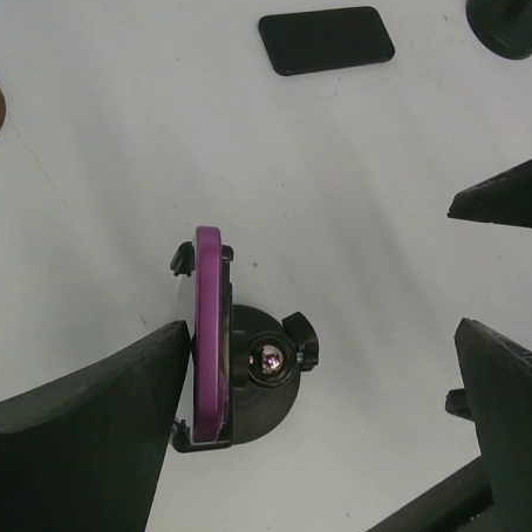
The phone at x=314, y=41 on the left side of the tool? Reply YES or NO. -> YES
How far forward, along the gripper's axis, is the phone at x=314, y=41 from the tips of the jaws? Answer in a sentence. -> Projected onto the approach axis, the distance from the fingertips to the phone at x=314, y=41 comes to 0.417 m.
